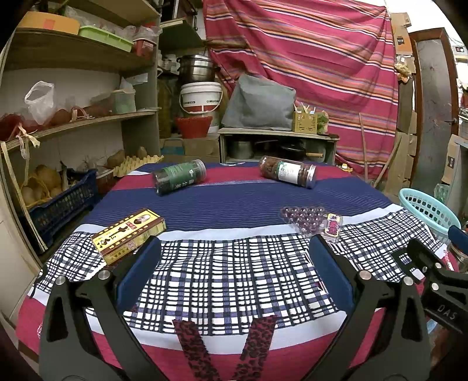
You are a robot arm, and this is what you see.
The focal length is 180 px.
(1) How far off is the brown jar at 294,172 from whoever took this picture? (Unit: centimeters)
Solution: About 41.6 centimeters.
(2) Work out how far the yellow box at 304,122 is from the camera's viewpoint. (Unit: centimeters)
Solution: Somewhere near 102.7 centimeters.
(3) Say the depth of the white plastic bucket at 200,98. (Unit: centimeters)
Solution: I'd estimate 111.1 centimeters.
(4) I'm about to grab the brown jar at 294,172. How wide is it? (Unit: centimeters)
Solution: 5.4 centimeters wide.
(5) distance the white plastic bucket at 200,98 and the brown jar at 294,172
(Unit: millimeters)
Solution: Estimated: 967 millimeters.
